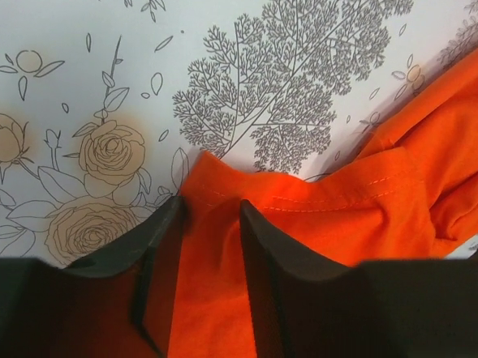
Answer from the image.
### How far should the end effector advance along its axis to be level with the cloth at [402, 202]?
0.6 centimeters

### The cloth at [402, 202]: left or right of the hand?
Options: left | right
right

